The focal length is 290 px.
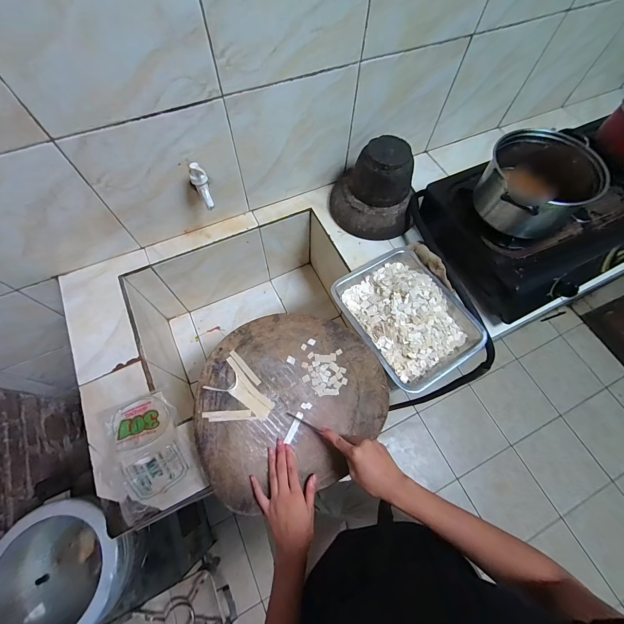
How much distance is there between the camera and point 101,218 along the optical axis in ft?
2.130

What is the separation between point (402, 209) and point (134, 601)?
125.2 cm

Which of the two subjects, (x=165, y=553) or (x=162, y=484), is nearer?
(x=162, y=484)

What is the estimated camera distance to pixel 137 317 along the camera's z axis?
70.8 cm

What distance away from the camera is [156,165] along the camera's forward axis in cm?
60.0

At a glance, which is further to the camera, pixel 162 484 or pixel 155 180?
pixel 155 180

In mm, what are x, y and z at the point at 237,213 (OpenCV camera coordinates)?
(-204, -270, 808)

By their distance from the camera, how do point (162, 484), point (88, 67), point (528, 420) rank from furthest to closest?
1. point (528, 420)
2. point (162, 484)
3. point (88, 67)

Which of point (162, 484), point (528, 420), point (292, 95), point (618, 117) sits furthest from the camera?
point (528, 420)

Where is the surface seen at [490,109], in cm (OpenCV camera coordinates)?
(55.0, -62.3, 90.5)

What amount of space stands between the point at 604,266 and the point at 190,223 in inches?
39.19

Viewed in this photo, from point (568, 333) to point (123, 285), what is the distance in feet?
6.181

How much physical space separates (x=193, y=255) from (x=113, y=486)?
1.739 feet

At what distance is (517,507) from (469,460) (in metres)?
0.228

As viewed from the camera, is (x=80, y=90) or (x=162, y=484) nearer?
(x=80, y=90)

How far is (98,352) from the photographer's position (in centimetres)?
64.6

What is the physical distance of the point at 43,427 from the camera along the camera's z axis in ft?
3.521

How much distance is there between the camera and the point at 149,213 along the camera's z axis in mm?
688

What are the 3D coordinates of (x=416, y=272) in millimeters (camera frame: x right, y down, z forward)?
(249, -93, 700)

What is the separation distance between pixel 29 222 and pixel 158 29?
17.37 inches

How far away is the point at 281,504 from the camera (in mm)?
475

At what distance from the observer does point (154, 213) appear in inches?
27.24

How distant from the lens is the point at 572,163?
0.588 metres
